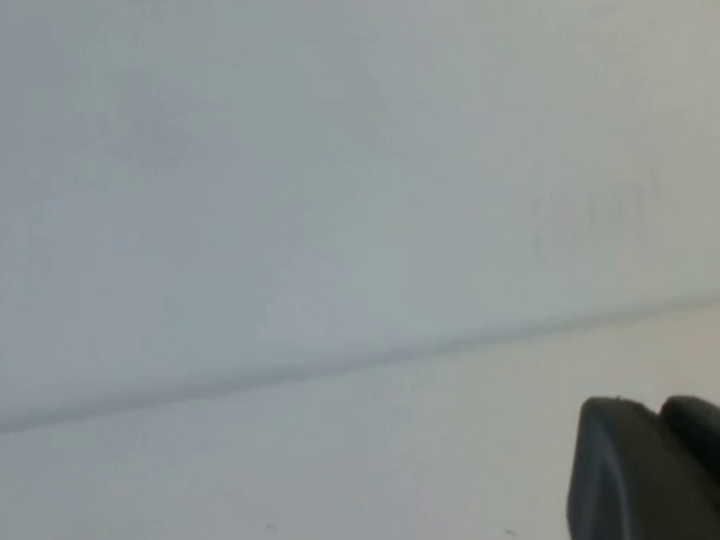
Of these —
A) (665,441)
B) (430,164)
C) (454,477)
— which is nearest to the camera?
(665,441)

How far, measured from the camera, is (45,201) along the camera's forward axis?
2.099 feet

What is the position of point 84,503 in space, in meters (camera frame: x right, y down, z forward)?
(-0.201, 0.171, 0.615)

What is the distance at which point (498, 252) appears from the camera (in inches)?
29.94

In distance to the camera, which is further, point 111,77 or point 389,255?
point 389,255

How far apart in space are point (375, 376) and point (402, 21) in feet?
1.00

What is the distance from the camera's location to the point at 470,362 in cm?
76.8

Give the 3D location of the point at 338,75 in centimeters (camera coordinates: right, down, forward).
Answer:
(-1.6, -15.0, 66.0)

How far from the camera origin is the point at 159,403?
74.2 centimetres

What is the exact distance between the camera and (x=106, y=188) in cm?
64.7

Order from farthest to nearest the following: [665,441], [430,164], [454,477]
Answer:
[430,164], [454,477], [665,441]

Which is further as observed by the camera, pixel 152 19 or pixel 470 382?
pixel 470 382

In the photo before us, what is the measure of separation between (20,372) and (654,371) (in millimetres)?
518

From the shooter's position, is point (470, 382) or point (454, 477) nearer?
point (454, 477)

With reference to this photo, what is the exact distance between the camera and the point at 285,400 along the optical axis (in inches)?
28.92

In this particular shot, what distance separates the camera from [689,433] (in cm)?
10.1

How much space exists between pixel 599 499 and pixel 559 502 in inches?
18.98

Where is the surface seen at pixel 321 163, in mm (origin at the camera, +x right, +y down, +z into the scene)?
(-31, -86, 684)

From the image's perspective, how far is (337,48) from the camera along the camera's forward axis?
652mm

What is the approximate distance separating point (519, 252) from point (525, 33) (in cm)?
18.9

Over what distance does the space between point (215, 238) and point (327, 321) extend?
0.13 metres

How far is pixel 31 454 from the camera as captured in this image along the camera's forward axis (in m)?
0.69

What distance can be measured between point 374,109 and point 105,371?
31.1 centimetres
